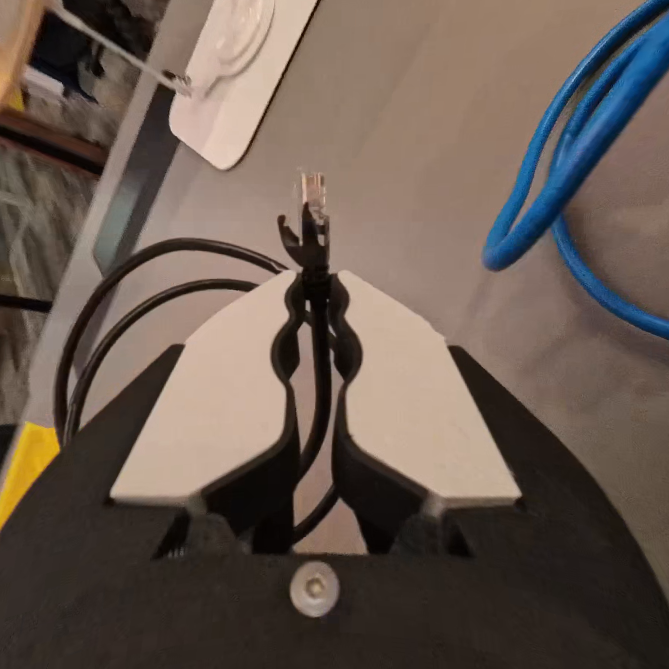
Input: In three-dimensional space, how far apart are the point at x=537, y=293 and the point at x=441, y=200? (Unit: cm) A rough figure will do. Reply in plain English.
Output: Straight-line distance, the point at x=537, y=293 to the point at x=441, y=200: 7 cm.
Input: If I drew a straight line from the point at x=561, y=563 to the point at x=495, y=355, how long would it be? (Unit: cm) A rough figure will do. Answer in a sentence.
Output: The direct distance between the point at x=561, y=563 and the point at x=495, y=355 works out to 14 cm.
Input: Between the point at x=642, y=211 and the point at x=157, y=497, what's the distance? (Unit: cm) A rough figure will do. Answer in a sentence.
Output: The distance of the point at x=642, y=211 from the point at x=157, y=497 is about 19 cm.
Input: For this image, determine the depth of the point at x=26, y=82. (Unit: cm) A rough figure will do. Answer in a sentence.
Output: Measured from the camera, the point at x=26, y=82 is 286 cm away.
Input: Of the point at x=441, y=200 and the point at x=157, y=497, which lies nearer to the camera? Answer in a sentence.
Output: Comparing how far the point at x=441, y=200 and the point at x=157, y=497 are from the camera, the nearer is the point at x=157, y=497.
